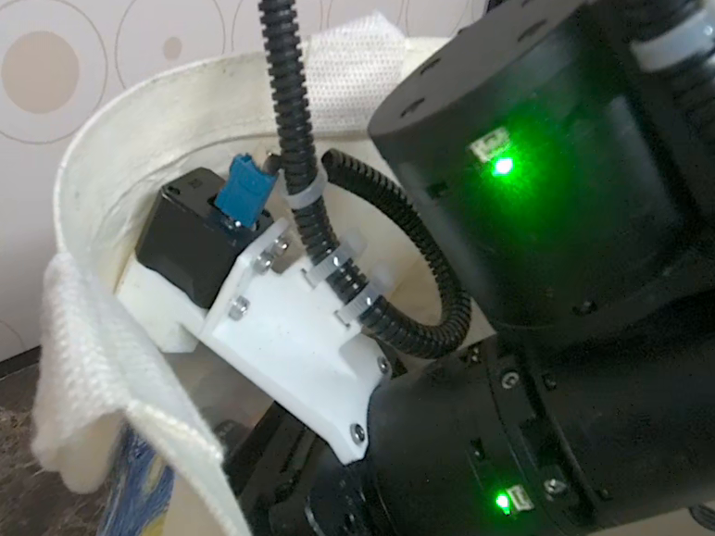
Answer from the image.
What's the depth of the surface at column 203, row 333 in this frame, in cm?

16.0 cm

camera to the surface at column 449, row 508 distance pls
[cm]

16.5 cm

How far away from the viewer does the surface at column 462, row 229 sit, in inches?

5.1 in

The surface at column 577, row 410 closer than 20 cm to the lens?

yes

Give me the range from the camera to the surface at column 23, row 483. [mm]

411 mm

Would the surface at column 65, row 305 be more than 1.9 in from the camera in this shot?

yes

